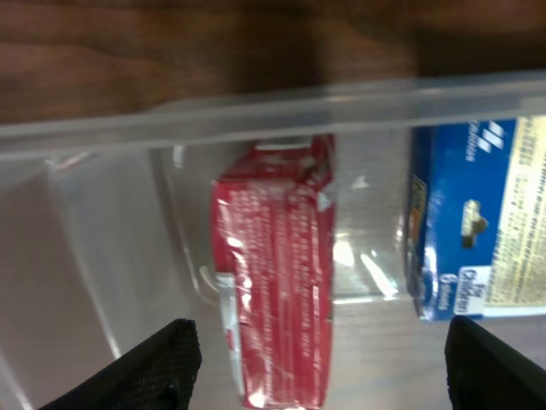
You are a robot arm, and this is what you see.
Looking at the gripper, is the red box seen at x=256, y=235 off to its left or its right?
left
would 70 millimeters of forward travel leave the gripper short of the red box
True or false?
false
Report the red box's offset above or below the gripper's aim line in the gripper's frame.
up 13 millimeters
